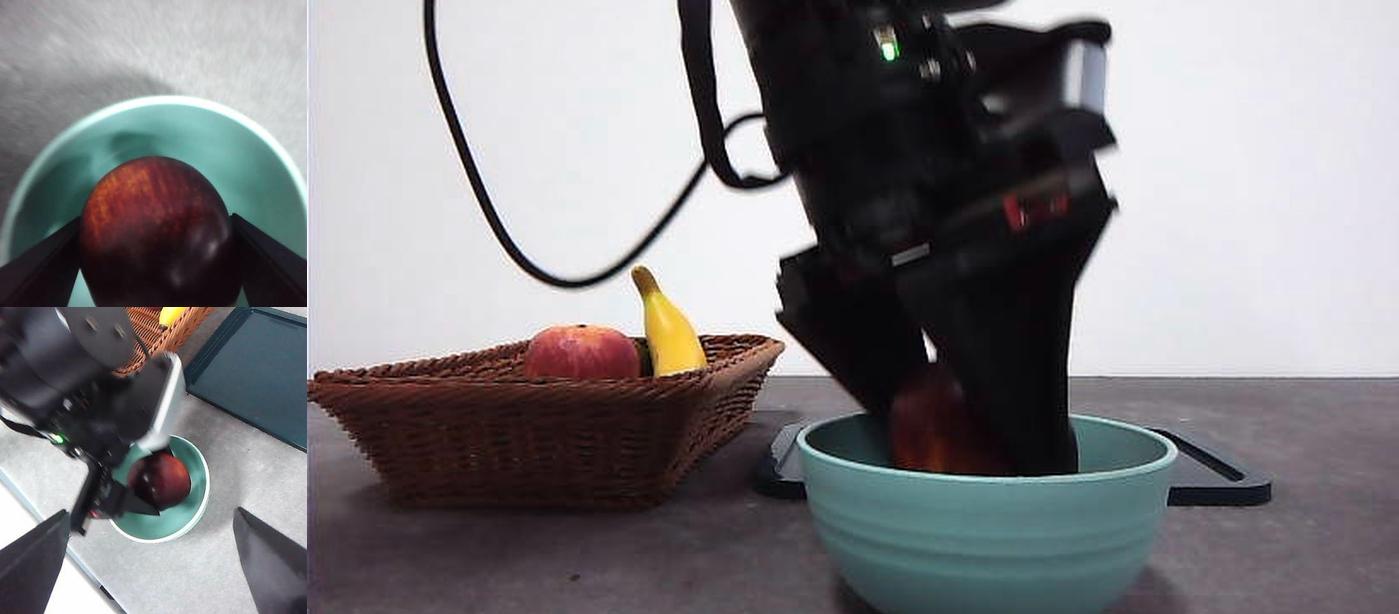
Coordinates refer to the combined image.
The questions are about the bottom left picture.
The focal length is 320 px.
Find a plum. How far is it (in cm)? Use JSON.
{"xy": [161, 479], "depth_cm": 30.7}
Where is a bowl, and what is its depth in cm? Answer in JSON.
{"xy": [199, 489], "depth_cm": 33.8}
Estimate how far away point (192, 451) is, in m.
0.337
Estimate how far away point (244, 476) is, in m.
0.366
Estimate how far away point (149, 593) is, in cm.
34.7
